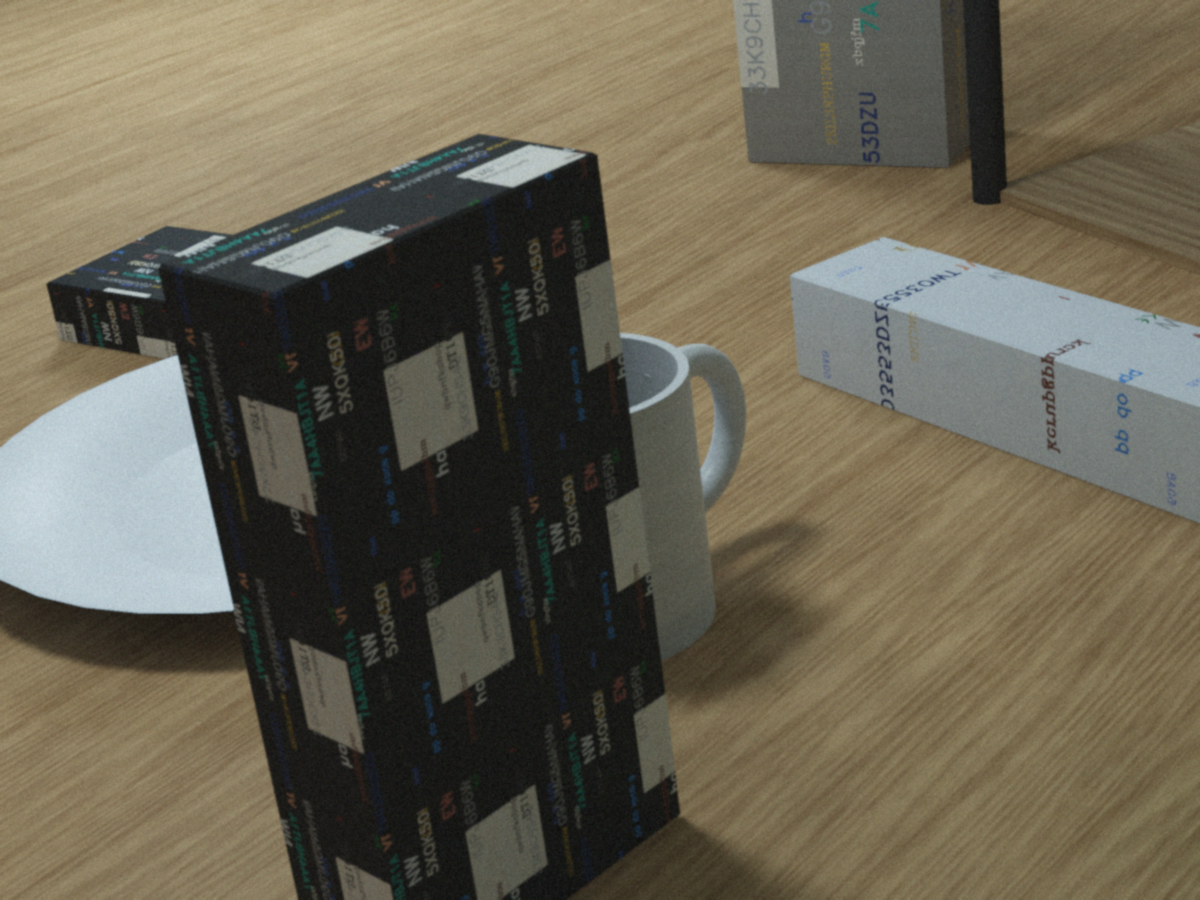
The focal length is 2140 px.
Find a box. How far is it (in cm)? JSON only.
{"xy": [435, 525], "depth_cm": 45.8}
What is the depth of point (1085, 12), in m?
1.19
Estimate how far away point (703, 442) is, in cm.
74.4
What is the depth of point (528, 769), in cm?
49.8
